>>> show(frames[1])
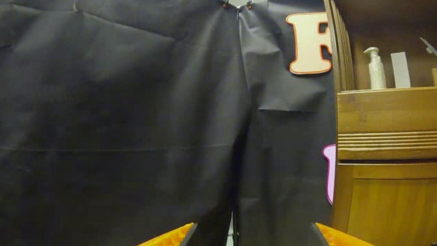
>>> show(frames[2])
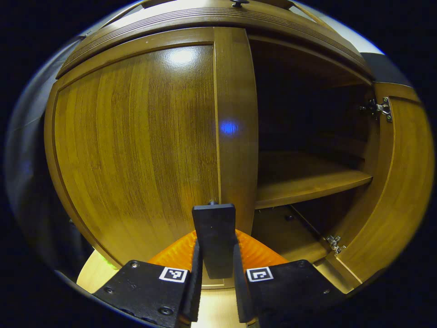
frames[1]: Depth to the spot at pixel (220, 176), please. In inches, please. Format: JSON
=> {"value_in": 27.2}
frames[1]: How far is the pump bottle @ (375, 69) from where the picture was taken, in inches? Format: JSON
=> {"value_in": 21.0}
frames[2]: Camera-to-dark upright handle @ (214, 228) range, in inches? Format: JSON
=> {"value_in": 3.9}
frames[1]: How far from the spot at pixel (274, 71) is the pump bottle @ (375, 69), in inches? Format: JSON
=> {"value_in": 17.0}
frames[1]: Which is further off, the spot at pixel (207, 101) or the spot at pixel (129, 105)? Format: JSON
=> {"value": "spot at pixel (207, 101)"}
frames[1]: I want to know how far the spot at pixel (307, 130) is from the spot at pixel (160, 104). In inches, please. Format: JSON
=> {"value_in": 21.7}
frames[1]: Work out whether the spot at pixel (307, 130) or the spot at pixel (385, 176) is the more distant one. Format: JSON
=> {"value": "spot at pixel (307, 130)"}
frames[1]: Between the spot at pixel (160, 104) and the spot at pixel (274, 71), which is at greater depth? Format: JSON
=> {"value": "spot at pixel (274, 71)"}
